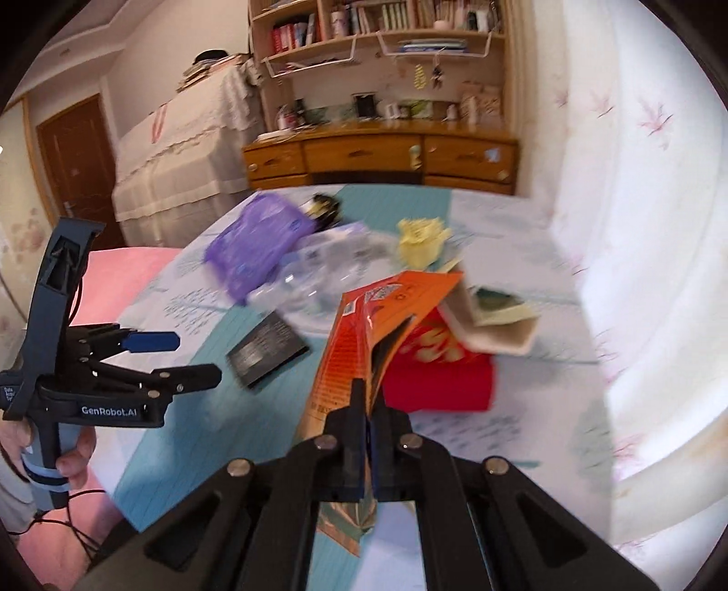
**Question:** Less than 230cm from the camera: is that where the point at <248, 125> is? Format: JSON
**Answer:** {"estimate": true}

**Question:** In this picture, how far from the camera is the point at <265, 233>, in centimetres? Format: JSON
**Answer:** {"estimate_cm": 29.7}

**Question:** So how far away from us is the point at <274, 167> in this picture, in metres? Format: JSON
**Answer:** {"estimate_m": 1.081}

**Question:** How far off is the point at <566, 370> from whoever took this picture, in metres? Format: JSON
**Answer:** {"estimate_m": 0.203}

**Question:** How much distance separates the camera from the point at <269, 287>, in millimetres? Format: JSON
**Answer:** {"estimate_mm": 285}

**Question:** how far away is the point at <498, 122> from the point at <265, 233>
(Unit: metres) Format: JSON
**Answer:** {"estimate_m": 1.250}

